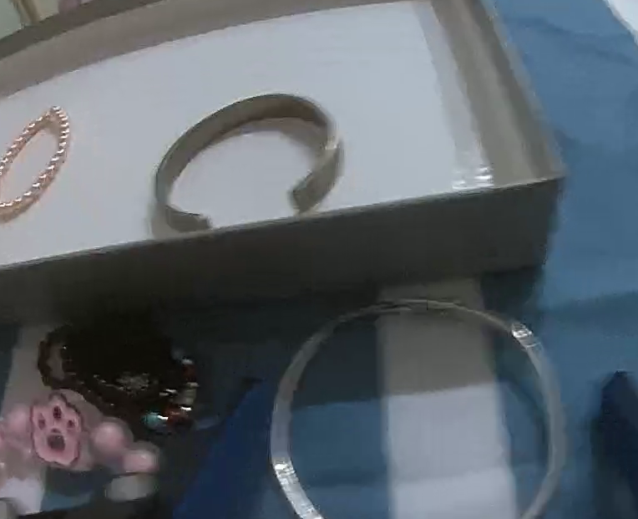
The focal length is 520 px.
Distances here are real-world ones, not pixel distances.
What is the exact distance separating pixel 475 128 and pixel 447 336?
0.269 feet

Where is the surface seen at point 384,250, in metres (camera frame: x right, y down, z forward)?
(0.016, -0.002, 0.124)

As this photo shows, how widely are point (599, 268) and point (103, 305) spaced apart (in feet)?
0.475

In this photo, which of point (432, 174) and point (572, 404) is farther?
point (432, 174)

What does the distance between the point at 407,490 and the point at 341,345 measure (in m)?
0.042

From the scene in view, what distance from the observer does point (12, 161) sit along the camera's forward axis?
0.763 feet

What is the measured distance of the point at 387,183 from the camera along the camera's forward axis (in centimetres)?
16.4

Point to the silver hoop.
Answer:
(420, 440)

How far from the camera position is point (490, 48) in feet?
0.541

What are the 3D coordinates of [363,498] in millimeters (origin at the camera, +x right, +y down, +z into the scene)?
(8, 55, 109)

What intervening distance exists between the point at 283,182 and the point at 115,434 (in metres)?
0.096

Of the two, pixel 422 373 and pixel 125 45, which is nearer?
pixel 422 373

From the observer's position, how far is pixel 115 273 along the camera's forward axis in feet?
0.428

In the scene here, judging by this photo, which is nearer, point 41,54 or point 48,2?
point 41,54

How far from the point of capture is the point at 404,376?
12.5cm

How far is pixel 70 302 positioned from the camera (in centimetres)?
14.3

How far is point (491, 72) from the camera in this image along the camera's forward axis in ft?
0.545

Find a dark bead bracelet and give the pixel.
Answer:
(124, 373)

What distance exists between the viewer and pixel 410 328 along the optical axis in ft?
0.434
